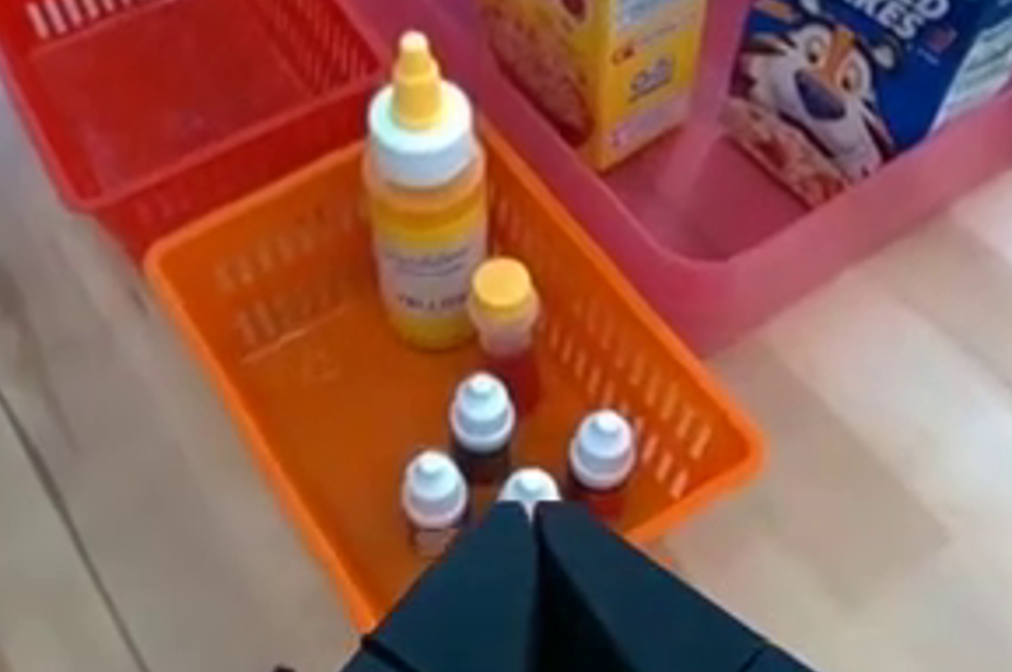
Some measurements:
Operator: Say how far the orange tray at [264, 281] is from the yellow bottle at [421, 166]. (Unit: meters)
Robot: Roughly 0.085 meters in a straight line.
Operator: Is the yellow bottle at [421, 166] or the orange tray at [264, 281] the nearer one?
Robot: The yellow bottle is closest.
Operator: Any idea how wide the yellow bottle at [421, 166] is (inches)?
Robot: About 1.2 inches.
